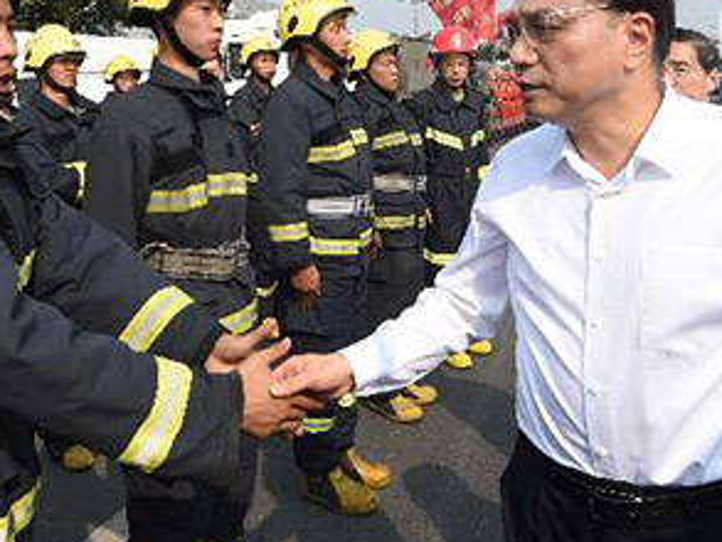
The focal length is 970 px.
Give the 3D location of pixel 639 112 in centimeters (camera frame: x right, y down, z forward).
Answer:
(56, -32, 192)

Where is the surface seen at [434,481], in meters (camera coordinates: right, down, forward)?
(0.38, 1.07, 4.93)

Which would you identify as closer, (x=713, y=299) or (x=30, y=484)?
(x=713, y=299)

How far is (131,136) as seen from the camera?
3.19 m

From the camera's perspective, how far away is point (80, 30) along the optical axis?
1063 inches

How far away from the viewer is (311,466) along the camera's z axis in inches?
183

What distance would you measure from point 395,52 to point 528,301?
4.81 metres

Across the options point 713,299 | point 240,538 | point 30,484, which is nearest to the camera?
point 713,299

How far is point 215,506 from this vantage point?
3301 mm

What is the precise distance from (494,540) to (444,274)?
226 cm

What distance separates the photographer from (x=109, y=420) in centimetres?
193

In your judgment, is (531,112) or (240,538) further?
(240,538)

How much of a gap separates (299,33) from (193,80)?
6.20 ft

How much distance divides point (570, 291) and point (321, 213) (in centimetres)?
320

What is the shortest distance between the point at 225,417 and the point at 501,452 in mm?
3470

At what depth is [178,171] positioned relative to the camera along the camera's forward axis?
3.28 m

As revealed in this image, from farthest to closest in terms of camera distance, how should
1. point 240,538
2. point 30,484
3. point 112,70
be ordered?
point 112,70, point 240,538, point 30,484

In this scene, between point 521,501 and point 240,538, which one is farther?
point 240,538

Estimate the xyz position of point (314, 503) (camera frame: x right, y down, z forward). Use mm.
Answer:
(-227, 1134, 4727)

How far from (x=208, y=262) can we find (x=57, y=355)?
1484 mm

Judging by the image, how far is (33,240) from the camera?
2.27m

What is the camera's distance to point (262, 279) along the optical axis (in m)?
5.41

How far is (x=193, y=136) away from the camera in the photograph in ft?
10.9
